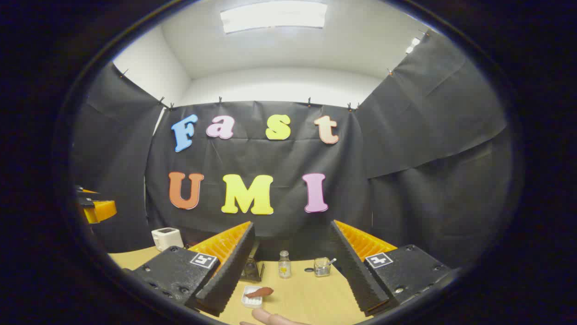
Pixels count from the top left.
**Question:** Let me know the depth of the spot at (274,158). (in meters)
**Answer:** 1.083 m

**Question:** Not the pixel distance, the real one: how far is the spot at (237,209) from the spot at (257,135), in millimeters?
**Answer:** 649 mm

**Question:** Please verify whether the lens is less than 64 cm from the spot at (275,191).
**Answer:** No

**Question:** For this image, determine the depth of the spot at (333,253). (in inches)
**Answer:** 33.6 in

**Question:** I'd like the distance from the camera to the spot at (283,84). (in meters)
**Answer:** 1.830 m

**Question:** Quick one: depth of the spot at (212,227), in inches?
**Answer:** 34.0 in

